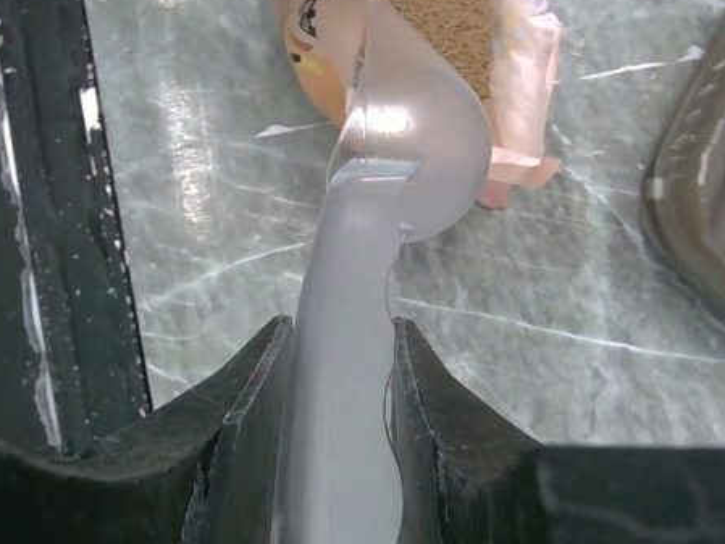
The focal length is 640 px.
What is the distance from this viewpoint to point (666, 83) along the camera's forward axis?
440mm

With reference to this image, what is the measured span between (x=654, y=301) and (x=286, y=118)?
28.4 cm

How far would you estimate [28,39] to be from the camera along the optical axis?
0.432 meters

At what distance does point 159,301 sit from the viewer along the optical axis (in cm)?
43.2

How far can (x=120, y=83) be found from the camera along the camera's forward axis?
0.435 meters

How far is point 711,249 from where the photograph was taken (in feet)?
1.191

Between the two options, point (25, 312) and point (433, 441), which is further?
point (25, 312)

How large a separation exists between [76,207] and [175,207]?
0.220 ft

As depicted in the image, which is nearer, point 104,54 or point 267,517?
point 267,517

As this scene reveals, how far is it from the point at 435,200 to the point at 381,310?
0.049 metres

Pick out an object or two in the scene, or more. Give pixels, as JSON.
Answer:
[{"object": "clear scoop", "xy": [360, 262]}]

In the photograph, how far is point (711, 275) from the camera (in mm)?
369

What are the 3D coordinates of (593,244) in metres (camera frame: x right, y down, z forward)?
(0.160, -0.019, 0.437)

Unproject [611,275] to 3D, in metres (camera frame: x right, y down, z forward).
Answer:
(0.172, 0.002, 0.437)

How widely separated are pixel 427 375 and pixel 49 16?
0.442 metres

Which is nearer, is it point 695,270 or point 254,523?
point 254,523

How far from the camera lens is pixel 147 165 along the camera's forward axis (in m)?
0.434

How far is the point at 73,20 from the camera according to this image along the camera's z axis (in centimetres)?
43.4
